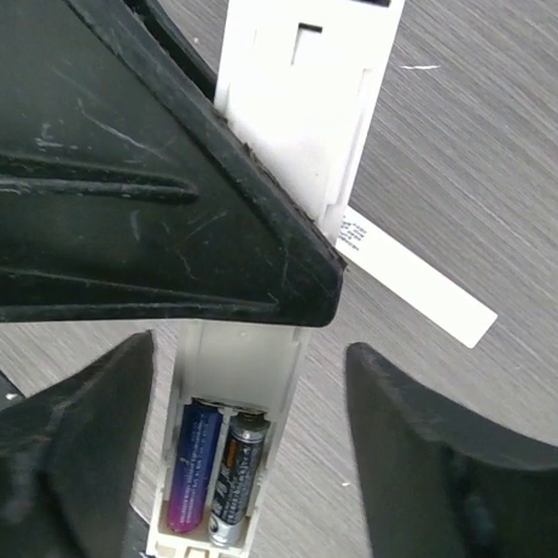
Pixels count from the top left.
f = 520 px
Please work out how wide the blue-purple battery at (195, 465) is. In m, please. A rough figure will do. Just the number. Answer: 0.01
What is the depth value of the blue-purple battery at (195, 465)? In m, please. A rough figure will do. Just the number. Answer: 0.13
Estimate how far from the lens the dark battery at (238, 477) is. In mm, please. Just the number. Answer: 132
